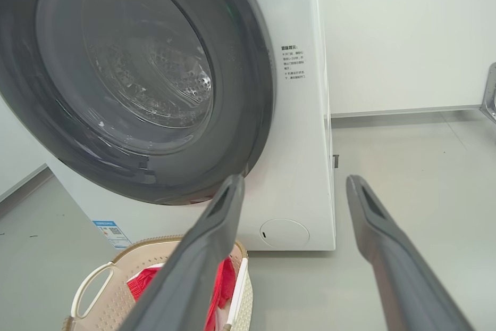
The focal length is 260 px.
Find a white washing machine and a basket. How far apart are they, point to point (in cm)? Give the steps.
White washing machine: at (153, 62), depth ≈ 42.9 cm
Basket: at (90, 328), depth ≈ 45.0 cm
Offset across the image ≈ 48.1 cm
Depth offset = 45.0 - 42.9 = 2.1 cm
Total distance = √(offset across the image² + depth offset²) = √(48.1² + 2.1²) = 48.1 cm
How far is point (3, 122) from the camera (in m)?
1.041
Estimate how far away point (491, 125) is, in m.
0.993
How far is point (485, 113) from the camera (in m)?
0.969
